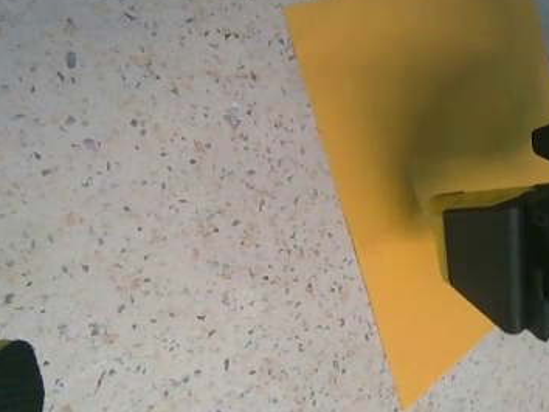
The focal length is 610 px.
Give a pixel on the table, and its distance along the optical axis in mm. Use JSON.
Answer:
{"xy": [55, 13], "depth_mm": 197}

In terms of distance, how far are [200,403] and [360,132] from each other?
13.3 cm

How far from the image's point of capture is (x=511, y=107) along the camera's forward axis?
34.3 cm

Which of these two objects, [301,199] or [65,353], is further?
[301,199]

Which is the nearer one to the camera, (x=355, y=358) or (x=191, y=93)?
(x=191, y=93)

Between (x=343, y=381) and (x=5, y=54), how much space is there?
0.189 m

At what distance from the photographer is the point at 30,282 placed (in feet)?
0.646

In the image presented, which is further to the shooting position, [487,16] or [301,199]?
[487,16]

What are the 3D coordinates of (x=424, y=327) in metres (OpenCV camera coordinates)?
(0.075, 0.060, 0.303)

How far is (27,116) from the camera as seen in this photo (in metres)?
0.194

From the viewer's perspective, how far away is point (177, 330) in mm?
226

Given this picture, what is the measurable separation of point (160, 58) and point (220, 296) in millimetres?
92

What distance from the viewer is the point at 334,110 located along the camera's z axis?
266 mm

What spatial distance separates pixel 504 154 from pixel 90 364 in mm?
249

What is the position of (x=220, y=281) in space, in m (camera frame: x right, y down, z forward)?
(-0.020, 0.028, 0.236)

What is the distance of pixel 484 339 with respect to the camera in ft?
1.088

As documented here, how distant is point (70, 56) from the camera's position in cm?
20.1

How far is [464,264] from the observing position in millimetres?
252
